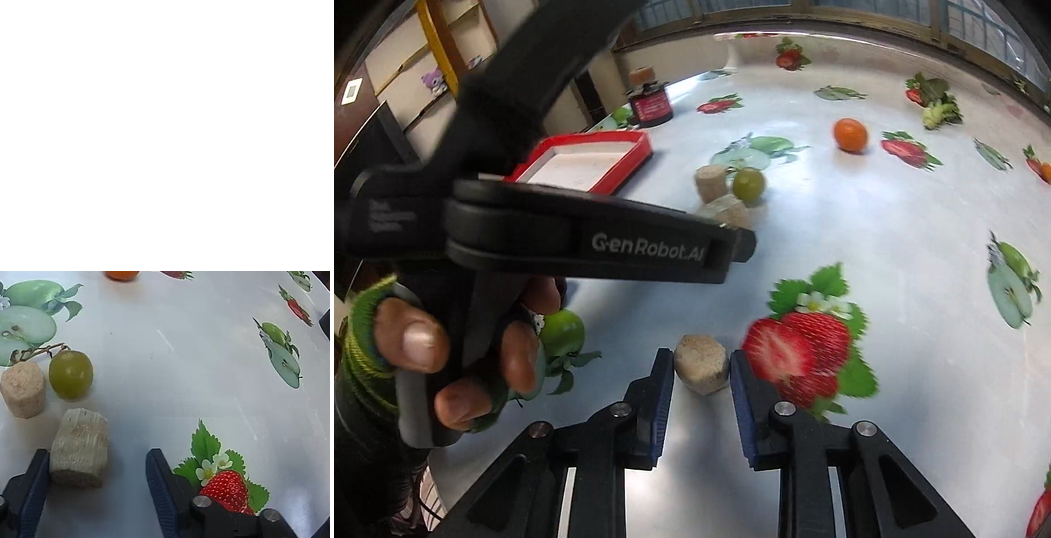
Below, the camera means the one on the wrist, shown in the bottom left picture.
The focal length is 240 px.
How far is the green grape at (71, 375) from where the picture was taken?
12 centimeters
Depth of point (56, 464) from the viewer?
10 centimeters
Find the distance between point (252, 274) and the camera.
34 centimeters
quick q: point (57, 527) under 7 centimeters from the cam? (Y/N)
N
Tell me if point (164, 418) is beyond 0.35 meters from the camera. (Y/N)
N
